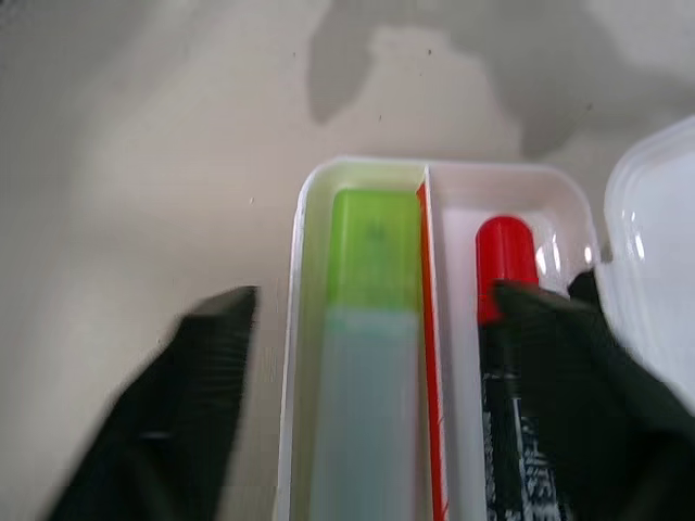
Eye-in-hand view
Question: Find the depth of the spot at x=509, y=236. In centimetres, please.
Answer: 13.3 centimetres.

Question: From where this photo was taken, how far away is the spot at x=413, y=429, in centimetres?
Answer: 11.9 centimetres.

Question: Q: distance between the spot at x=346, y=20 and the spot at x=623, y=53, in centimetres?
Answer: 12.0 centimetres.

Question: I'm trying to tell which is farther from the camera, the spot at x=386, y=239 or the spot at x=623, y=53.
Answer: The spot at x=623, y=53.

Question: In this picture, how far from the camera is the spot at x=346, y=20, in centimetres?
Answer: 18.2 centimetres.

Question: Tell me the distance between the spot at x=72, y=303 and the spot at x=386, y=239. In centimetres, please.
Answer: 10.3 centimetres.

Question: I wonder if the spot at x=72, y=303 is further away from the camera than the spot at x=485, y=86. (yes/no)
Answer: No.

